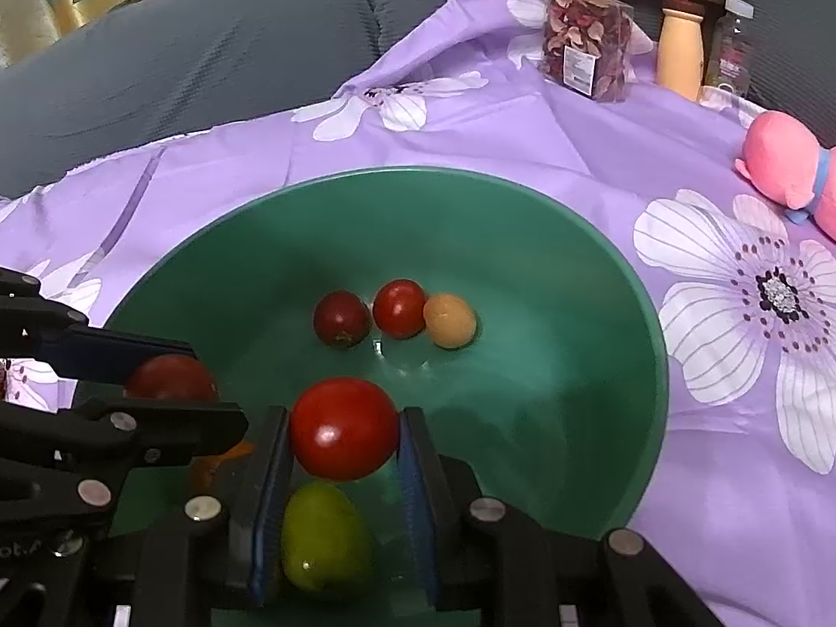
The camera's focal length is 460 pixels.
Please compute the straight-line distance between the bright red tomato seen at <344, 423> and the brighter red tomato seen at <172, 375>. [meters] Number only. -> 0.060
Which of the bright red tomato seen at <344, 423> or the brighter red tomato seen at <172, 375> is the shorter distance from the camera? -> bright red tomato
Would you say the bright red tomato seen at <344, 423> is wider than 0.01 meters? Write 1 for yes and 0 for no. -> 1
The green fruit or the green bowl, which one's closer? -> green fruit
